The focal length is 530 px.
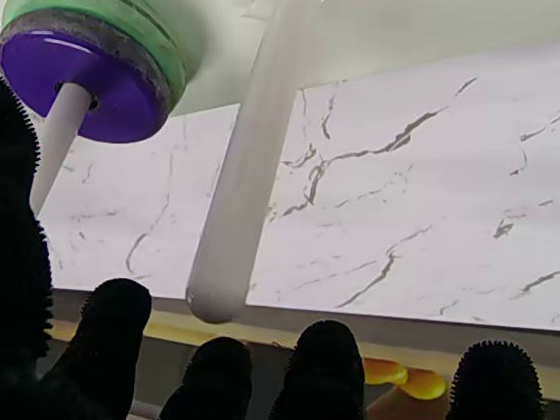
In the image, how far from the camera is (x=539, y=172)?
0.233 metres

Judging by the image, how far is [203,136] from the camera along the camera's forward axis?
26.5 cm

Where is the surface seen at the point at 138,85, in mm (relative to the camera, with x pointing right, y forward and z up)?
(-39, 140, 34)

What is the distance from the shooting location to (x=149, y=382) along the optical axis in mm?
763

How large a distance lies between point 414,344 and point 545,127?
45.5 centimetres

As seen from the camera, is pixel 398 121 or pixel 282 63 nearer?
pixel 282 63

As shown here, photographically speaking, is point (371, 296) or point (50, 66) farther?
point (371, 296)

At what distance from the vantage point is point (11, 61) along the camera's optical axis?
0.461 feet

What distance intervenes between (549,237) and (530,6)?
0.553 feet

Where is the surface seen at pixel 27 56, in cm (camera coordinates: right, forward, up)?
(-7.0, 13.7, 4.3)

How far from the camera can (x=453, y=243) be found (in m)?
0.297

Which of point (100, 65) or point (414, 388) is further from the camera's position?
point (414, 388)

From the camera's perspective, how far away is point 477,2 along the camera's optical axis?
0.422ft

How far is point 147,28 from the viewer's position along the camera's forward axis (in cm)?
13.7

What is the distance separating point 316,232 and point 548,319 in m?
0.144

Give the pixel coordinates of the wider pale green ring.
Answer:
(115,8)

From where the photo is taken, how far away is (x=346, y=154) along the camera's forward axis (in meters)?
0.251

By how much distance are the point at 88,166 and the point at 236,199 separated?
258 mm

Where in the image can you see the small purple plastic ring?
[89, 79]
